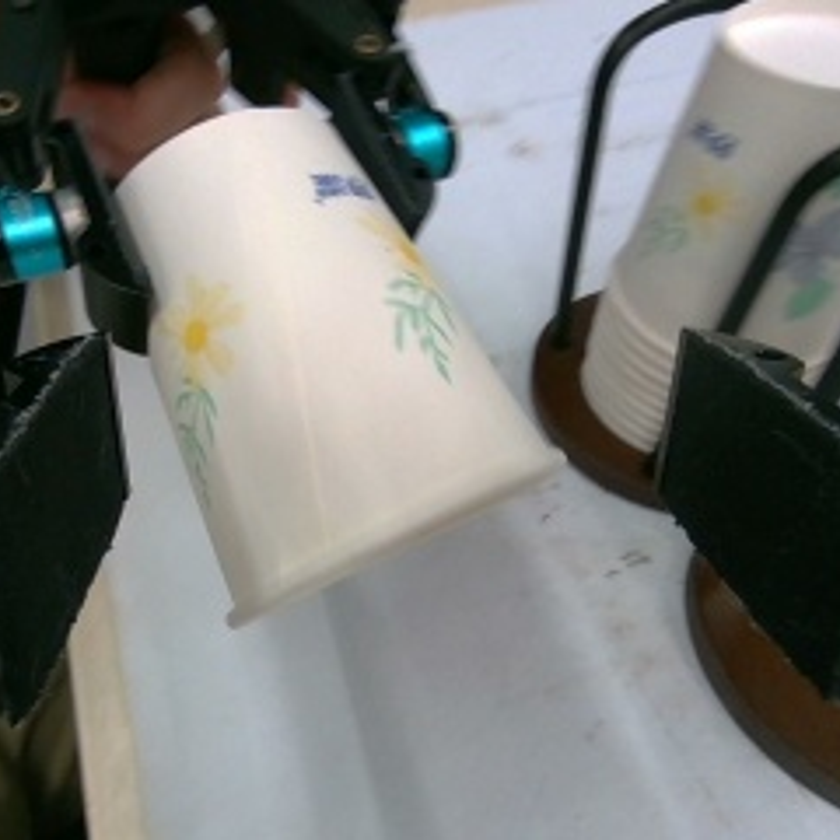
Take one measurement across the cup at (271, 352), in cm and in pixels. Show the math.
Physical size ≈ 5.3 cm
Opposite edges: (166, 405), (432, 272)
Size in pixels = √((432 − 166)² + (405 − 272)²) = 297 px
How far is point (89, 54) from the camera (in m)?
0.185
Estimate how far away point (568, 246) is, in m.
0.260
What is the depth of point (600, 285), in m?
0.332
